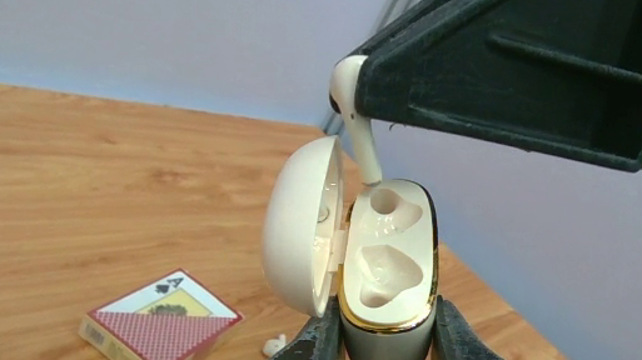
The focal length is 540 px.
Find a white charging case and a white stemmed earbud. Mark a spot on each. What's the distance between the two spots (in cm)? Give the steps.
White charging case: pixel (373, 245), depth: about 12.9 cm
White stemmed earbud: pixel (348, 68), depth: about 12.7 cm
Offset in the image plane: about 4.2 cm
Depth offset = 12.9 - 12.7 = 0.2 cm
Straight-line distance = sqrt(offset in the image plane^2 + depth offset^2) = sqrt(4.2^2 + 0.2^2) = 4.2 cm
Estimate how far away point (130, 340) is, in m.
0.342
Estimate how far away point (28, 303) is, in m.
0.349
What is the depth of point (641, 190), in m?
0.677
